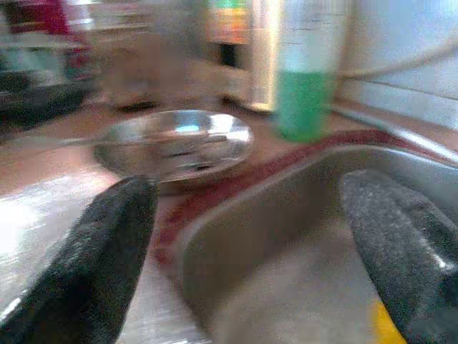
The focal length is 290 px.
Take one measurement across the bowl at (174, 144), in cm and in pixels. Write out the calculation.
True span ≈ 15.5 cm
Edges: (93, 155), (252, 135)
Apparent span = √((252 − 93)² + (155 − 135)²) = 160 px
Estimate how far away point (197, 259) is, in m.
0.26
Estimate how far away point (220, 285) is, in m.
0.30
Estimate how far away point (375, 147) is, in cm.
34.8
